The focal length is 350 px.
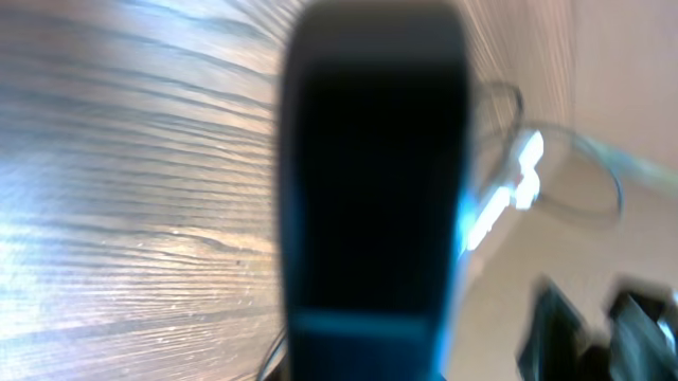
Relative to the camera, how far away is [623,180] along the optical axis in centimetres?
83.6

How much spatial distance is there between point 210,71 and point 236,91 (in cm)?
1.8

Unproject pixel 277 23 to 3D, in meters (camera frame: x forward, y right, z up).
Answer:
(0.178, -0.033, 0.087)

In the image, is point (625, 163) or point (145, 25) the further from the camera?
point (625, 163)

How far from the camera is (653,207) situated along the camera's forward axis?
2.601ft

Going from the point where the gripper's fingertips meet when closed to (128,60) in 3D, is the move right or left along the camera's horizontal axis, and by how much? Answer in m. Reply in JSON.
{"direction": "left", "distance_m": 0.088}

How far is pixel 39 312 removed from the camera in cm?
17.3

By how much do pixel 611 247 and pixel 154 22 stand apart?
101.9cm

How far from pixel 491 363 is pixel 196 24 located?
1029mm

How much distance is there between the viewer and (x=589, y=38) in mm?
468

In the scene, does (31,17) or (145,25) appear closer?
(31,17)

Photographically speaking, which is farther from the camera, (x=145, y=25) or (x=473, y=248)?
(x=473, y=248)

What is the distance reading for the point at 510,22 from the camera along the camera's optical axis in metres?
0.34

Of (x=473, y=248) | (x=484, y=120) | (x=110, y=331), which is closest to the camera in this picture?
(x=110, y=331)

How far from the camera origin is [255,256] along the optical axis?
0.27 m

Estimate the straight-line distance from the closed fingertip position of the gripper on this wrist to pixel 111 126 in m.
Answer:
0.13

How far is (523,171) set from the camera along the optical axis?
541mm

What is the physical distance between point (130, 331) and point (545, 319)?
28.6 cm

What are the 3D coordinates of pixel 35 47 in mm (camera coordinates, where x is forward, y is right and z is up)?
(122, -109, 52)

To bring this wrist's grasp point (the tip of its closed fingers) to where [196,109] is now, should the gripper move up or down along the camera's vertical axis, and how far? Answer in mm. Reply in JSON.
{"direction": "up", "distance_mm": 75}

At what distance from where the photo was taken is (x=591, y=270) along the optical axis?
832mm

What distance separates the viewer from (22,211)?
0.14m

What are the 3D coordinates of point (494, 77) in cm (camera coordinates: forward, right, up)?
(37.8, 17.0, 12.5)

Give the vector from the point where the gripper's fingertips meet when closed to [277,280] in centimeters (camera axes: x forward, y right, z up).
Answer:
(20.7, -5.4, -4.5)

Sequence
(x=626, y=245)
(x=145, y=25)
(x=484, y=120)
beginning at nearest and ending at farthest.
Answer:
(x=145, y=25) < (x=484, y=120) < (x=626, y=245)

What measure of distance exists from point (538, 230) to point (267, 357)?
3.369 ft

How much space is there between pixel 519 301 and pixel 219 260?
900 millimetres
